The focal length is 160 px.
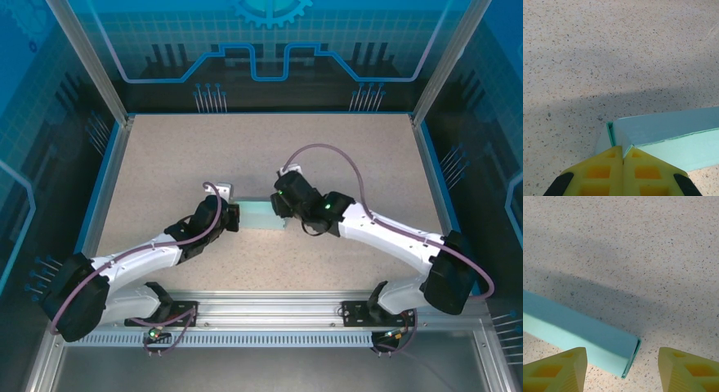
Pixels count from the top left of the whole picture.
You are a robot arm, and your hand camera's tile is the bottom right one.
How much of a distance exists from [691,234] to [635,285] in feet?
0.515

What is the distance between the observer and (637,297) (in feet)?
0.932

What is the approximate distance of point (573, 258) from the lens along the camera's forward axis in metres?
0.321

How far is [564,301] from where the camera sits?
29.1 cm

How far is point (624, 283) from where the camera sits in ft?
0.968

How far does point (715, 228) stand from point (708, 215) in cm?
3.7

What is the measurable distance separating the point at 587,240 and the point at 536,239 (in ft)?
0.376

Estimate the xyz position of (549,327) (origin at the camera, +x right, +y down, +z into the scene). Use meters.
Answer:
(-0.072, 0.034, 0.159)

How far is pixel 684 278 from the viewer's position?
0.290 meters

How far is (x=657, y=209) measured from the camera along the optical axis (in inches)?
13.70

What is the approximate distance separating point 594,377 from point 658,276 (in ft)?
0.660

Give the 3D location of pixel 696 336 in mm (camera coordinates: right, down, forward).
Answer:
(121, 68, 255)

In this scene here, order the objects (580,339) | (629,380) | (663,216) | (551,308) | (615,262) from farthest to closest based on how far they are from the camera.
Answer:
1. (663,216)
2. (615,262)
3. (629,380)
4. (551,308)
5. (580,339)

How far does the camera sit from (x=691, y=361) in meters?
0.071

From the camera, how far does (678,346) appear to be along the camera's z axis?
0.828ft

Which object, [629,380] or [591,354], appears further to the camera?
[629,380]

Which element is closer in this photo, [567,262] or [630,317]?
[630,317]
